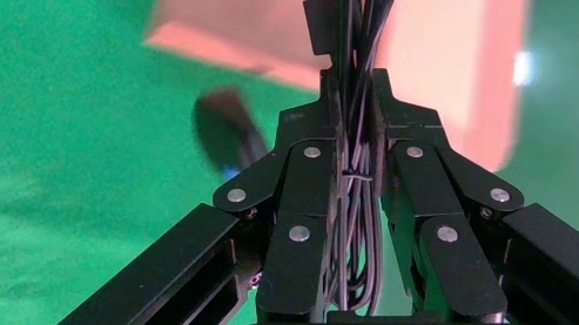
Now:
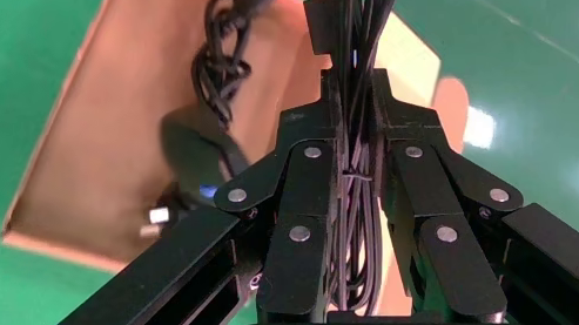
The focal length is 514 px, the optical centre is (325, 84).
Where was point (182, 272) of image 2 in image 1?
on the gripper
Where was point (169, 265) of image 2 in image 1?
on the gripper
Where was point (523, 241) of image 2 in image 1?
on the gripper
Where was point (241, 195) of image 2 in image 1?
on the gripper
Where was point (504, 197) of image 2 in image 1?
on the gripper
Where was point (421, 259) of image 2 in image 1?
on the gripper
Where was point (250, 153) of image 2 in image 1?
out of view
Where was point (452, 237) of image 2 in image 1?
on the gripper
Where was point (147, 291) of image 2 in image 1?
on the gripper
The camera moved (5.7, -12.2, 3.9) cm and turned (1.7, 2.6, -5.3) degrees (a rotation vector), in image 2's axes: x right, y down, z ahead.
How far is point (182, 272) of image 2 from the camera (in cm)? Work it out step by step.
Same point in image 1: it moves with the camera, so can't triangulate
Depth by eye ≈ 8.3 cm
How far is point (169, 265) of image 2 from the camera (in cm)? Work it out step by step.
Same point in image 1: it moves with the camera, so can't triangulate
Depth by eye ≈ 8.4 cm
